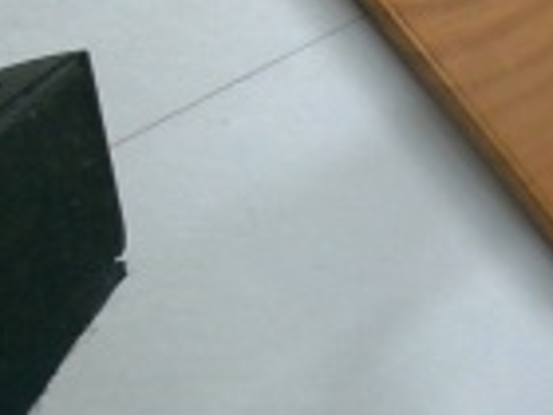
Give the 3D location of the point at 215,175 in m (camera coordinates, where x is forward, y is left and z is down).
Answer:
(0.190, 0.012, -0.007)

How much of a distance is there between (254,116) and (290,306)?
44mm

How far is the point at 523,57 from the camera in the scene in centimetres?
20.4

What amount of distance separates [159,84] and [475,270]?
80 millimetres

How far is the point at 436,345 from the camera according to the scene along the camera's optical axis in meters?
0.179

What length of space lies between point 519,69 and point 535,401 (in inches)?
3.15

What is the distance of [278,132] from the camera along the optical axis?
0.641 ft

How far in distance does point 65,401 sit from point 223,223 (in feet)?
0.146

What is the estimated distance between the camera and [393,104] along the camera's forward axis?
7.90 inches

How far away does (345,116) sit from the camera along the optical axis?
19.8 centimetres

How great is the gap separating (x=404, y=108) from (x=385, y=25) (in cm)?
2.0

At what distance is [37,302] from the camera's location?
8.3cm

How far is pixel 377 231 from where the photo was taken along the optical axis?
18.8 centimetres

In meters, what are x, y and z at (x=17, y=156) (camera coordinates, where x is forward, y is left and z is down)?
(0.079, 0.021, -0.004)

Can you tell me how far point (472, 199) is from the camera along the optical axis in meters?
0.193

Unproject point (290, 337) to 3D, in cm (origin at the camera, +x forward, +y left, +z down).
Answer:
(17.8, -0.4, 2.6)

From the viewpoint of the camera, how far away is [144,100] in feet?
0.641

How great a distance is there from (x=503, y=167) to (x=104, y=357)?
91 millimetres
